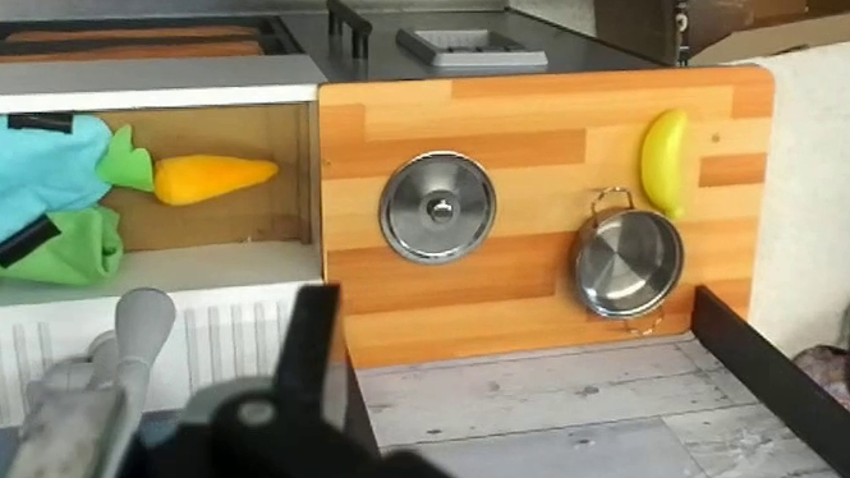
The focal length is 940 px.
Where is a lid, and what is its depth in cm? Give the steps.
Pixel: (439, 205)
Endpoints: (380, 208), (495, 208)
Size in the image = 495 − 380 = 115 px
Physical size ≈ 9.7 cm
Depth = focal length × physical size ÷ size in the image = 940 × 9.7 ÷ 115 = 79.3 cm
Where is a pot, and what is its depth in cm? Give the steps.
Pixel: (626, 249)
Endpoints: (586, 309), (656, 212)
Size in the image = √((656 − 586)² + (309 − 212)²) = 120 px
Physical size ≈ 10.6 cm
Depth = focal length × physical size ÷ size in the image = 940 × 10.6 ÷ 120 = 83.0 cm
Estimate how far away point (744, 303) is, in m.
0.894
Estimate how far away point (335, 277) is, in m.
0.789
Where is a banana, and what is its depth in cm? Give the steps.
Pixel: (666, 134)
Endpoints: (661, 209), (665, 111)
Size in the image = √((665 − 661)² + (209 − 111)²) = 98 px
Physical size ≈ 8.7 cm
Depth = focal length × physical size ÷ size in the image = 940 × 8.7 ÷ 98 = 83.4 cm
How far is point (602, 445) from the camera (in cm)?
73.9
